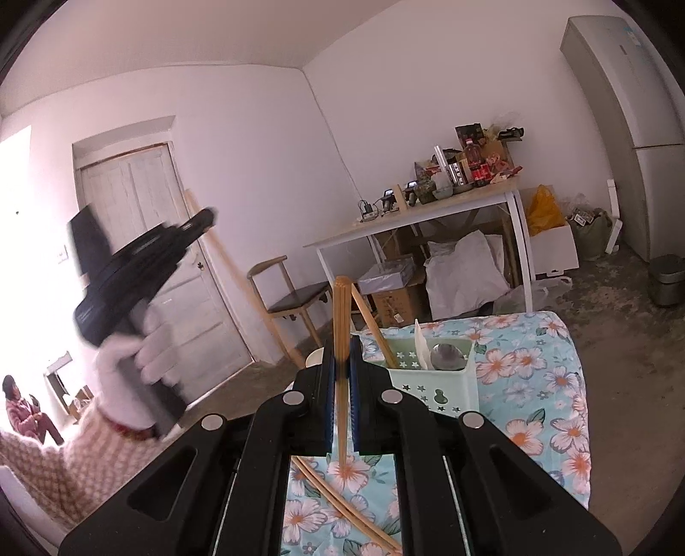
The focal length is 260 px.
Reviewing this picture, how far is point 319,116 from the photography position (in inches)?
97.96

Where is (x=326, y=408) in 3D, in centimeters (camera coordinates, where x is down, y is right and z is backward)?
(4.3, -0.4, -8.3)

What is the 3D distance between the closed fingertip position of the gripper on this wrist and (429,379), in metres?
0.16

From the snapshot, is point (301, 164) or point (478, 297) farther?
point (301, 164)

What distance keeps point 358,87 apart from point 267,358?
2.65 meters

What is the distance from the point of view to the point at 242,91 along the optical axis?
6.108ft

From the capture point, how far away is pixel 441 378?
239 mm

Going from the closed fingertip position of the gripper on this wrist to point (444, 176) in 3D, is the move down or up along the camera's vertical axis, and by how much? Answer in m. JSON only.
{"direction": "up", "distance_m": 0.634}

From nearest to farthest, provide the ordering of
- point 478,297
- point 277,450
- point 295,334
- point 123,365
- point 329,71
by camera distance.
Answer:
1. point 277,450
2. point 123,365
3. point 478,297
4. point 295,334
5. point 329,71

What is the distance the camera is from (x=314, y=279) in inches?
85.93

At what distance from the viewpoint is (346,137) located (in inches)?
97.85

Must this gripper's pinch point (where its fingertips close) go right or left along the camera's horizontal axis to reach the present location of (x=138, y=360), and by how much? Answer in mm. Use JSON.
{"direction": "left", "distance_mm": 167}

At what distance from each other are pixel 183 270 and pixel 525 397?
6.548 ft

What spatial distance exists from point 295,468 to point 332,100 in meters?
3.04

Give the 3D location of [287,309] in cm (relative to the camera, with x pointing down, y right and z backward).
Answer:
(16.5, -31.8, -161.9)

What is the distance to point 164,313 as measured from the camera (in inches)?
61.17

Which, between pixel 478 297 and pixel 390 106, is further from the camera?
pixel 390 106

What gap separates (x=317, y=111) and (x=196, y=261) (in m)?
2.06

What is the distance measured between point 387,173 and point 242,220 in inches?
55.90

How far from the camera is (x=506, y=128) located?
1.43 metres

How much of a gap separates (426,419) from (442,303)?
1.57m

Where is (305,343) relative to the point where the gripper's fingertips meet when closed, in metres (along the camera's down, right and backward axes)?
(0.432, -0.263, -1.859)

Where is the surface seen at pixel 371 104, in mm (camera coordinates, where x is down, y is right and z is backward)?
(-1736, 316, -2134)

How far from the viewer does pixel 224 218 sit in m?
1.73

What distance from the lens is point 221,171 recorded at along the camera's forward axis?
5.674 ft

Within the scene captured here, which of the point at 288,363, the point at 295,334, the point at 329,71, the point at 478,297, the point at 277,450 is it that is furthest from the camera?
the point at 329,71

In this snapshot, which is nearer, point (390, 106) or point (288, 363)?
point (288, 363)
